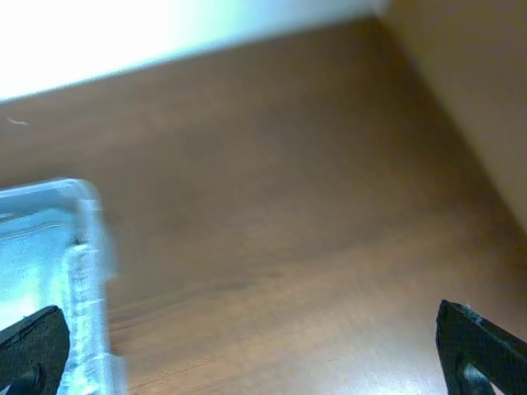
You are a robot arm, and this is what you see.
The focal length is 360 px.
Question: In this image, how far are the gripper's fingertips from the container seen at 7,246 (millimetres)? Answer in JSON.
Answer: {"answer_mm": 392}

